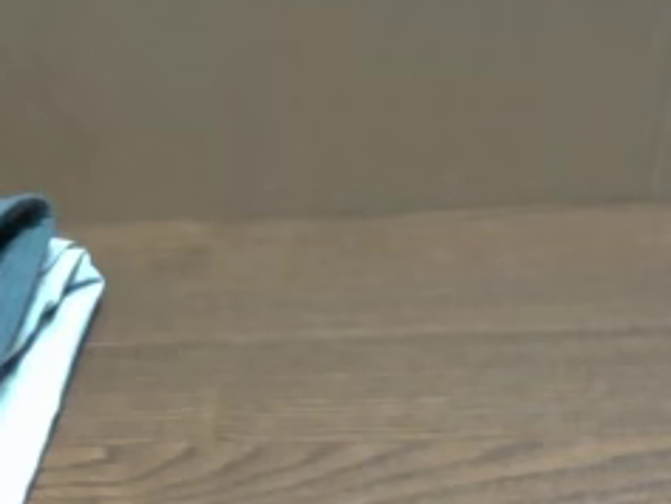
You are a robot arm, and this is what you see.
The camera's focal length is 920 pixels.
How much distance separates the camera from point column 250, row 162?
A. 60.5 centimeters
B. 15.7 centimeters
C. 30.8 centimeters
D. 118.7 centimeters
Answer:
A. 60.5 centimeters
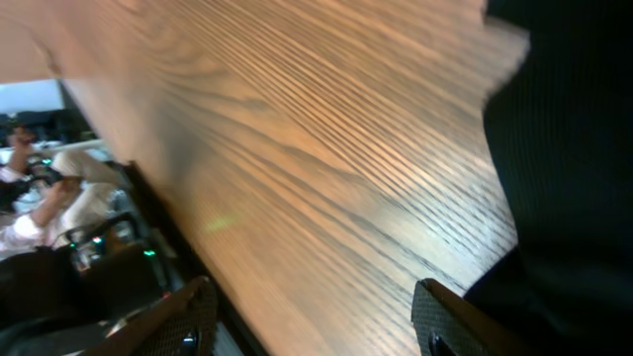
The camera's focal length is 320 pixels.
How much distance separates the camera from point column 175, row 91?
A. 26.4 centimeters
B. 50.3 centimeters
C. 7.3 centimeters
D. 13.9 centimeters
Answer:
A. 26.4 centimeters
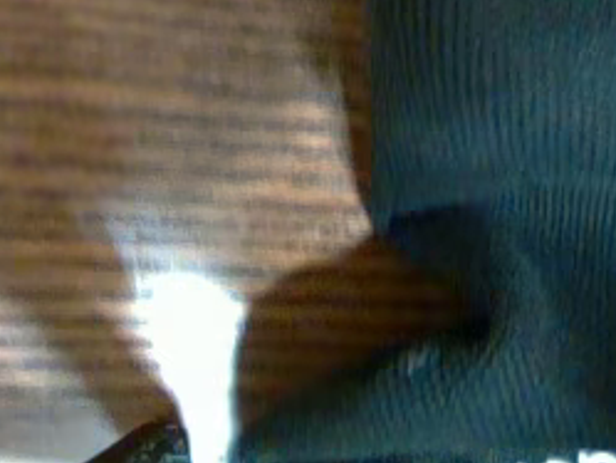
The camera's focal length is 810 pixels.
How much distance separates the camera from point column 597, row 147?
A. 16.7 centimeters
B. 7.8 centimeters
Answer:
B. 7.8 centimeters
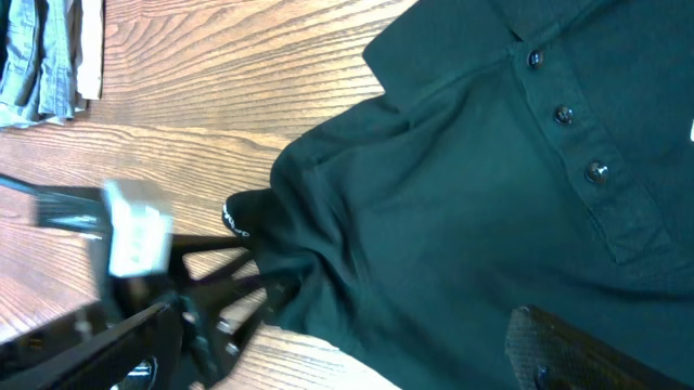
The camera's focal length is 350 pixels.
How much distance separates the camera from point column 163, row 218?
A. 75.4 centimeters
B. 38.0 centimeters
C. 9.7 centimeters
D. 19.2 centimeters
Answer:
D. 19.2 centimeters
